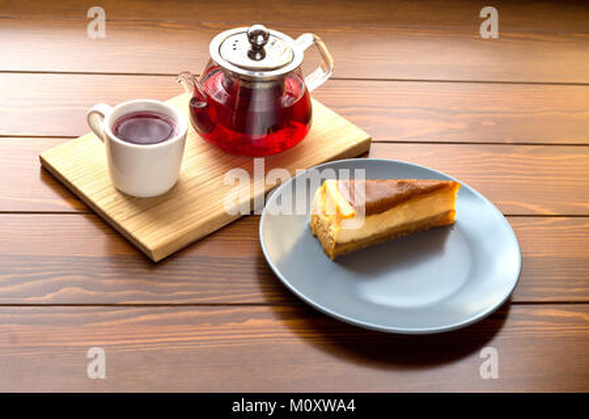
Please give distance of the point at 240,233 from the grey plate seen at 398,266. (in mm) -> 134mm
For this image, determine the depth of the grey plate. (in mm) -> 853mm
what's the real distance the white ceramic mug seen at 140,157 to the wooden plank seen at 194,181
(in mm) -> 71mm
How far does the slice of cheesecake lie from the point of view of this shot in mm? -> 852mm
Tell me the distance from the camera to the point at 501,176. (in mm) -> 957mm
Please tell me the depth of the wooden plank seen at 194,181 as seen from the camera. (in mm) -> 906mm
